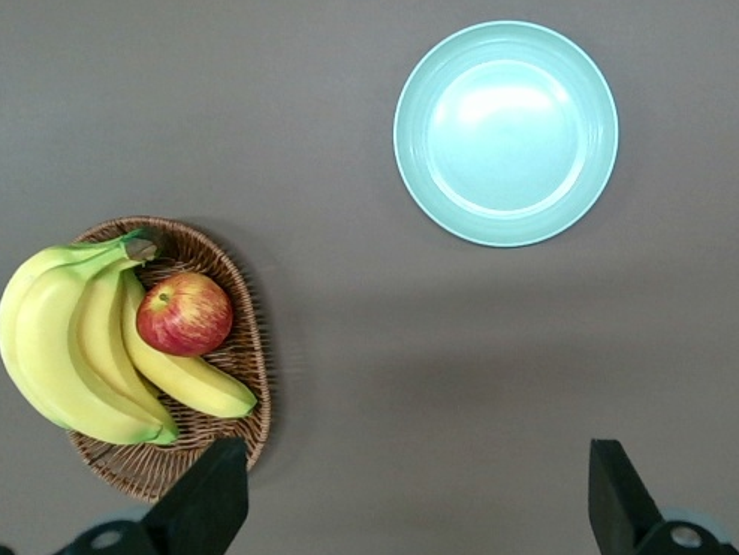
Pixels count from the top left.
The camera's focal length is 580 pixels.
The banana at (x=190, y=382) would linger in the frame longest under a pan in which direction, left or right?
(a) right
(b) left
b
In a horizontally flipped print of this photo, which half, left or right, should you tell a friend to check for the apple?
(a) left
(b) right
b
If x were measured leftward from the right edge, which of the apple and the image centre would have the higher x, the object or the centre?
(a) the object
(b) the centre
a
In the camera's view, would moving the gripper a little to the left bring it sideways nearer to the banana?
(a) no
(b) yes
b
